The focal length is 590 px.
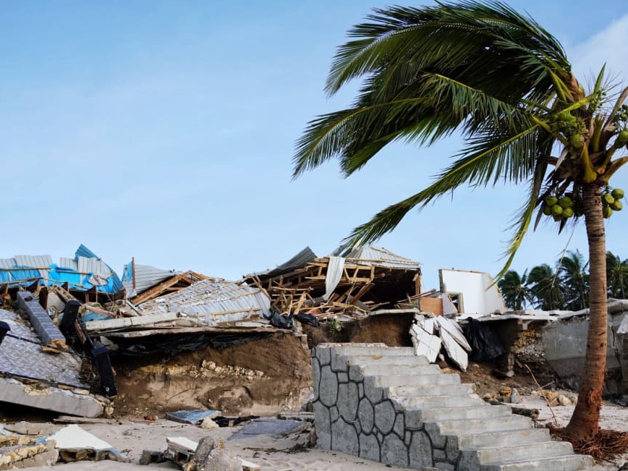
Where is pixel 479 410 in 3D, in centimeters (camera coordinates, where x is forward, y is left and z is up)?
(735, -206, -218)

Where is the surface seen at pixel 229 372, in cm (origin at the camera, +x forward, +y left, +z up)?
(1470, 209, -339)

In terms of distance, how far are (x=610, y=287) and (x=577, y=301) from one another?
2.91m

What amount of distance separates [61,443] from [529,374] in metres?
12.3

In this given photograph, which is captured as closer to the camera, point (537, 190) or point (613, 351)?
point (537, 190)

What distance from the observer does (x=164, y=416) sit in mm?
13104

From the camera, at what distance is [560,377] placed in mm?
15131

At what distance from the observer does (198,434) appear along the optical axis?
9978 millimetres

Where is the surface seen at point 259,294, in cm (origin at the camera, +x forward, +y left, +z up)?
(1782, 164, -176)

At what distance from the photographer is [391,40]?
8.24 metres

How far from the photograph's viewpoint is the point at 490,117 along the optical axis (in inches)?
316

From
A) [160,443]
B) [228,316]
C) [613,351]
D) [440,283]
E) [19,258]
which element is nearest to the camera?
[160,443]

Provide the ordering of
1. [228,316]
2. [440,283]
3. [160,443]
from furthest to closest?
[440,283], [228,316], [160,443]

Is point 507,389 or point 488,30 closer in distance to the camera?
point 488,30

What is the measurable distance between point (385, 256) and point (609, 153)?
16002 mm

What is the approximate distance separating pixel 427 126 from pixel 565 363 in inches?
369

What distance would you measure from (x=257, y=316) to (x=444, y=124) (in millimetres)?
9639

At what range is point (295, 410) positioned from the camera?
46.0 feet

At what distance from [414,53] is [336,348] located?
428 centimetres

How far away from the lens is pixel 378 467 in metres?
6.95

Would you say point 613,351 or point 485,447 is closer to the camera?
point 485,447

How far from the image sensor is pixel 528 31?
25.6 ft

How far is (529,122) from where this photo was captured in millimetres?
7578
